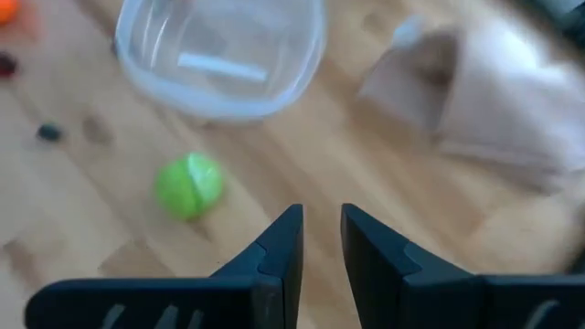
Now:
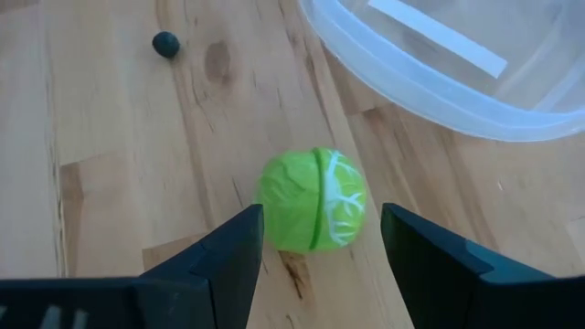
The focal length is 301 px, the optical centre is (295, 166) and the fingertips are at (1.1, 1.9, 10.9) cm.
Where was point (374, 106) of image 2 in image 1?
[207, 122]
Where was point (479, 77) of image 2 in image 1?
[255, 84]
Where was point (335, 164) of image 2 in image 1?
[192, 160]
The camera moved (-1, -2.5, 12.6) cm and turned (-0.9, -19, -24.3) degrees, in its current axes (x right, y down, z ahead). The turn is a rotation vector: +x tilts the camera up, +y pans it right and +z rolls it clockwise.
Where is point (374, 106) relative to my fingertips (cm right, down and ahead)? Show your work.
In image 1: (207, 122)
Lens distortion: small
Corrected for the turn = (207, 122) rotated by (0.9, 19, 24.3) degrees = (332, 108)
Parallax in x = 332 - 374 = -42 px
Pixels from centre = 332 - 295 = 37 px
Depth = (focal length * move right - pixels from centre * move ahead) / parallax = (301 * (-1) - 37 * 12.6) / (-42) = (-301 - 466.2) / (-42) = -767.2 / (-42) = 18.3 cm
Right of the camera = (x - centre x) * depth / focal length = (374 - 295) * 18.3 / 301 = 4.8 cm
Down from the camera = (y - centre y) * depth / focal length = (106 - 166) * 18.3 / 301 = -3.6 cm
Offset = (right, down, depth) - fingertips = (4.8, -3.6, 18.3) - (1.1, 1.9, 10.9) = (3.7, -5.5, 7.4) cm
Between the fingers? no
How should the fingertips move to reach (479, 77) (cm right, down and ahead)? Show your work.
In image 1: (255, 84)
Lens distortion: small
Corrected for the turn = (255, 84) rotated by (0.9, 19, 24.3) degrees = (393, 88)
Parallax in x = 393 - 479 = -86 px
Pixels from centre = 393 - 295 = 98 px
Depth = (focal length * move right - pixels from centre * move ahead) / parallax = (301 * (-1) - 98 * 12.6) / (-86) = (-301 - 1234.8) / (-86) = -1535.8 / (-86) = 17.9 cm
Right of the camera = (x - centre x) * depth / focal length = (479 - 295) * 17.9 / 301 = 10.9 cm
Down from the camera = (y - centre y) * depth / focal length = (77 - 166) * 17.9 / 301 = -5.3 cm
Offset = (right, down, depth) - fingertips = (10.9, -5.3, 17.9) - (1.1, 1.9, 10.9) = (9.8, -7.2, 7.0) cm
Between the fingers? no
